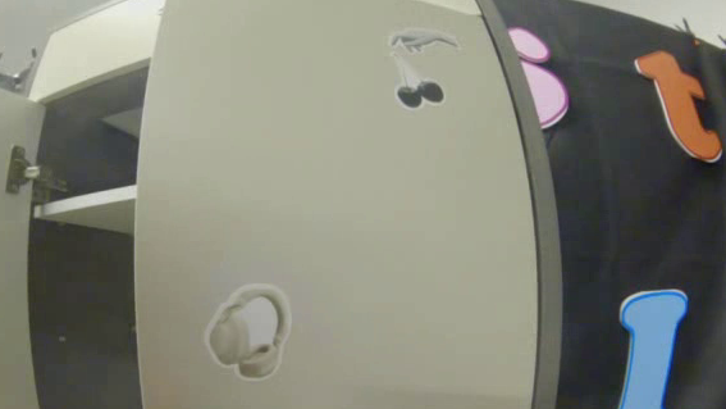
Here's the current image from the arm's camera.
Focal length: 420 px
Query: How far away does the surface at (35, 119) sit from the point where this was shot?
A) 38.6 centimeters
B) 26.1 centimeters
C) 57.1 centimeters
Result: A)
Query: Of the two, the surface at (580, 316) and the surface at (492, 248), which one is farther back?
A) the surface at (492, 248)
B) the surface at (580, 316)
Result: B)
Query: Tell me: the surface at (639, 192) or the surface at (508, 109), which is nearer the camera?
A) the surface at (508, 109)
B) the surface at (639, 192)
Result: A)
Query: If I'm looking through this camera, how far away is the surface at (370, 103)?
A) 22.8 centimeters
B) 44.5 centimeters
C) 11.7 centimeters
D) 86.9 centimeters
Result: A)
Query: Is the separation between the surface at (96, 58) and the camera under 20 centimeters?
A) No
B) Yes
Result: A)
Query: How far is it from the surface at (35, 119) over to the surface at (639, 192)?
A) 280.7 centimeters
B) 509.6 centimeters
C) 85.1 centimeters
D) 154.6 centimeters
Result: C)
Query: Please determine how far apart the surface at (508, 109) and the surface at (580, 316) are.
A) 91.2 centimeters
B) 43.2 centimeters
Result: B)
